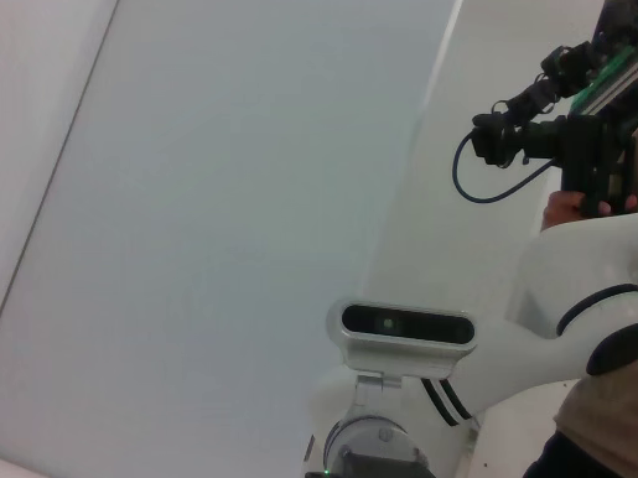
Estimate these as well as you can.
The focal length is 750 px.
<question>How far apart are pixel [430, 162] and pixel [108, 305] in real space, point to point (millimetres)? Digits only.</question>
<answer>1412</answer>
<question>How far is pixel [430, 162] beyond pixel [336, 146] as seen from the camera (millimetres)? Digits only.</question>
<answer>1249</answer>
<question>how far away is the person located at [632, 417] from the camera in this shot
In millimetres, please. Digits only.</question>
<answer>773</answer>
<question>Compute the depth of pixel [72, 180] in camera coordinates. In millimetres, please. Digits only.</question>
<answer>883</answer>
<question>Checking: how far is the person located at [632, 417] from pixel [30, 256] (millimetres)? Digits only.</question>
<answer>675</answer>
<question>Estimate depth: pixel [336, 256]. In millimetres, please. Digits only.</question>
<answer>871</answer>
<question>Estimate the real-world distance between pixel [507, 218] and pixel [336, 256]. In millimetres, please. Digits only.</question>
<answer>1338</answer>
